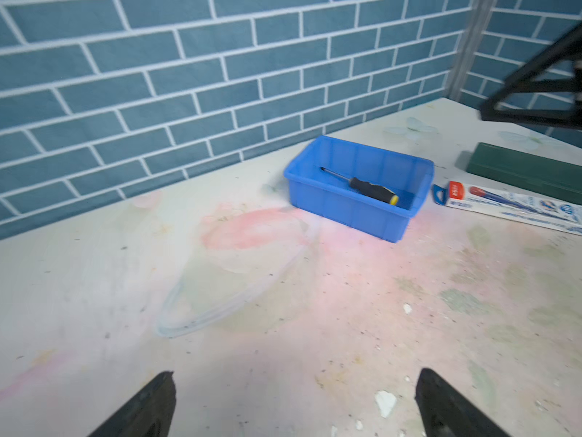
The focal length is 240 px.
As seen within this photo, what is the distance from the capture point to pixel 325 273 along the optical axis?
310 mm

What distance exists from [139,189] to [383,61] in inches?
24.01

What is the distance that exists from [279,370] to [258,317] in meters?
0.058

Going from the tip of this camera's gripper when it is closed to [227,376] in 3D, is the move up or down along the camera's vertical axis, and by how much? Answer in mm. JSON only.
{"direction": "down", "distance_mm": 91}

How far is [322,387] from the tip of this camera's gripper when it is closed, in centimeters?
16.6

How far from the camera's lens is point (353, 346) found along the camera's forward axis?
24.9 centimetres

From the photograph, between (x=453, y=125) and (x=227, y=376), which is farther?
(x=453, y=125)

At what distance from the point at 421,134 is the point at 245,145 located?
38.7 cm

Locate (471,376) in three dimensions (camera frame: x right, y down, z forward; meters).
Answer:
(0.174, 0.142, 0.224)

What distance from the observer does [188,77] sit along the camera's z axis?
0.417m

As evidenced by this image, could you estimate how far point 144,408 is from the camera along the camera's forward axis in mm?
72

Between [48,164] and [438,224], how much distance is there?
1.964ft

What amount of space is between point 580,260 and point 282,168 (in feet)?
1.477

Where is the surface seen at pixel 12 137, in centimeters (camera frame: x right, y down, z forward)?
(-38.5, -10.6, 35.1)

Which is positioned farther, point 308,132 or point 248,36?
point 308,132

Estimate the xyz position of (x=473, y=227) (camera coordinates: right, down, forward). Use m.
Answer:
(0.268, 0.013, 0.350)

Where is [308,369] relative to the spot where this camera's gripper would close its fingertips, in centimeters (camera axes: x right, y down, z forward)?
(1.5, 8.6, 14.3)

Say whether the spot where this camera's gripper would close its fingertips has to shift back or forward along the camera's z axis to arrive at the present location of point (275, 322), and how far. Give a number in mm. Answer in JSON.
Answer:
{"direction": "forward", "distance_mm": 178}

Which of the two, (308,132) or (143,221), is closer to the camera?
(143,221)

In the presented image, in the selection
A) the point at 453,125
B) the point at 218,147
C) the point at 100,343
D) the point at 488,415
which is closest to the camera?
the point at 488,415

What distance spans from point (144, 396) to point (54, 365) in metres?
0.282

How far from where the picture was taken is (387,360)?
0.237 meters

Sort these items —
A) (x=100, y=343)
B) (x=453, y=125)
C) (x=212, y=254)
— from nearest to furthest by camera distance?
1. (x=100, y=343)
2. (x=212, y=254)
3. (x=453, y=125)

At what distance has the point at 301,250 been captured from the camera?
338 millimetres

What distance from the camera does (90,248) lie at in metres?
0.365

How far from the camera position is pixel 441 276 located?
0.299 m

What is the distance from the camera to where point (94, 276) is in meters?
0.328
